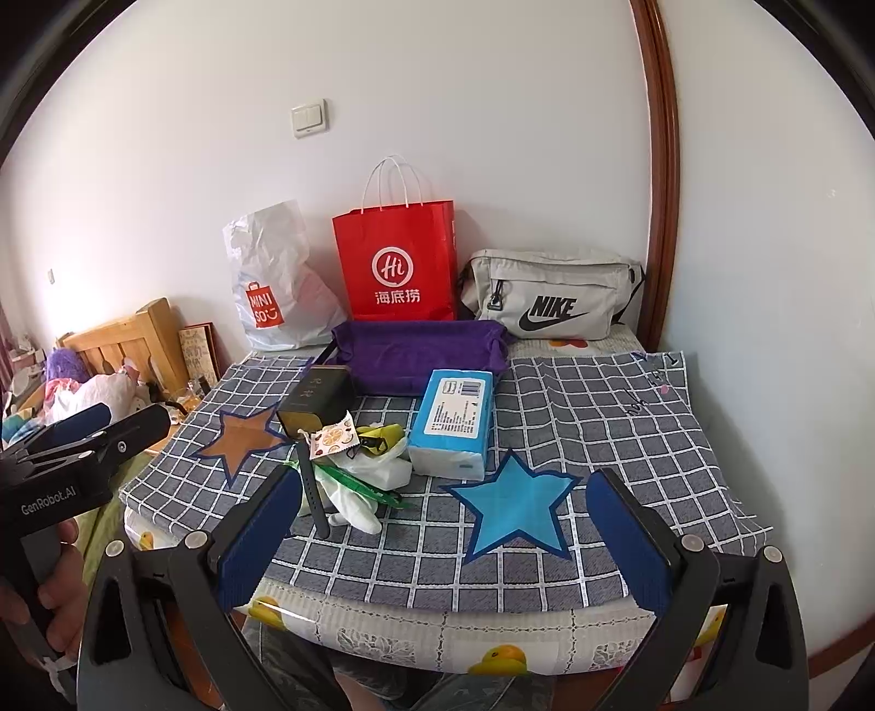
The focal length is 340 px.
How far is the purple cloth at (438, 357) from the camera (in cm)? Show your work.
Physical size ~ 33.2 cm
Opposite edges: (332, 359), (506, 357)
Size in the image = sqrt((506 - 332)**2 + (359 - 357)**2) = 174 px
Distance = focal length * physical size / size in the image = 340 * 33.2 / 174 = 64.9 cm
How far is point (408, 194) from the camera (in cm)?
68.5
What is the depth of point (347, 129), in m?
0.60
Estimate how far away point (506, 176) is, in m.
0.65
